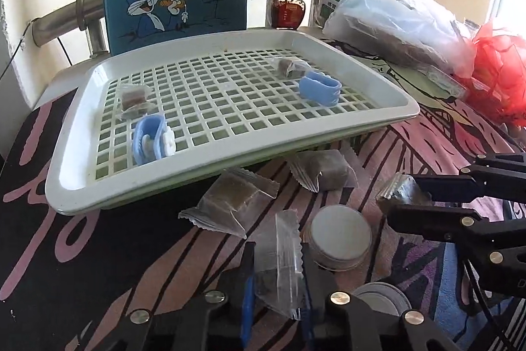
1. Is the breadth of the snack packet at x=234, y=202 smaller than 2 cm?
nope
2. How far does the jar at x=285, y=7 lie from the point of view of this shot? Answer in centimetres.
43.6
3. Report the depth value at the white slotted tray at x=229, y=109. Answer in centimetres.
20.5
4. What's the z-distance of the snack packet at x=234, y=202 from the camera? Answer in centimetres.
13.4
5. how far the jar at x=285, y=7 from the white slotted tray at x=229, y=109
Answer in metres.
0.401
